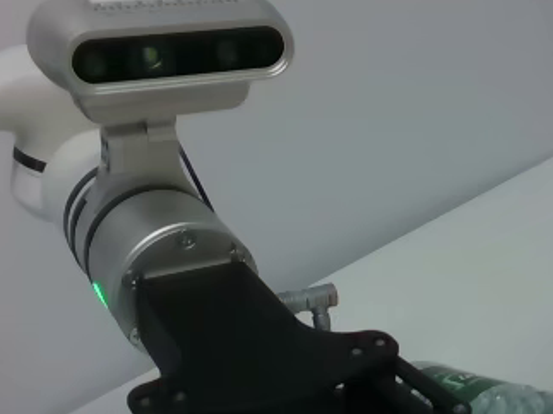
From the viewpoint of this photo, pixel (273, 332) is 34.7 cm away.
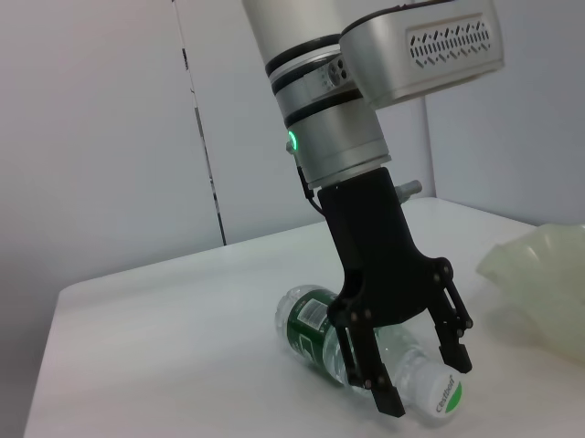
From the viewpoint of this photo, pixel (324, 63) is 32.6 cm away.
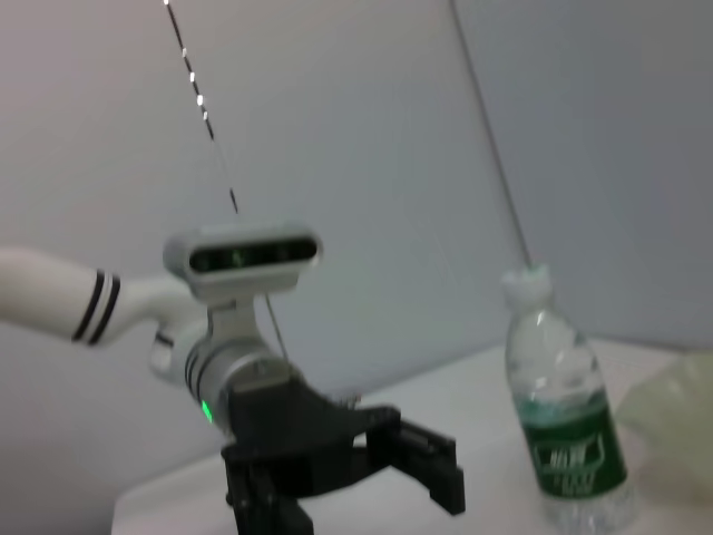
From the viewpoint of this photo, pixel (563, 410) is 43.1 cm away.
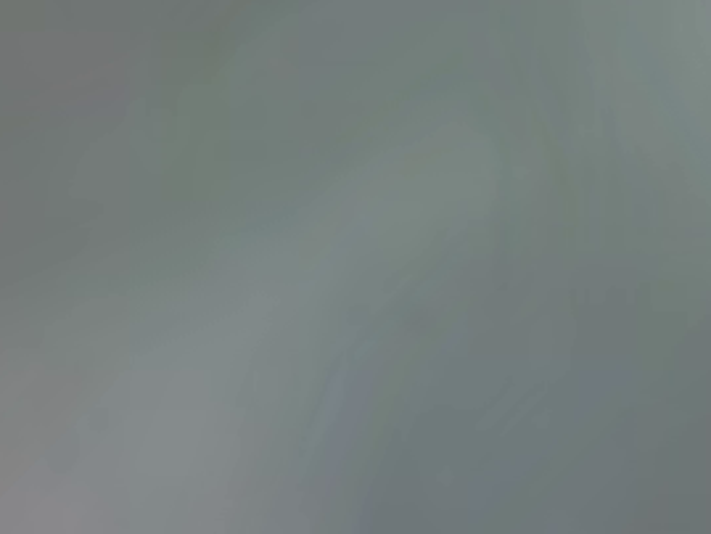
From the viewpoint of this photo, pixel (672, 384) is 20.9 cm away.
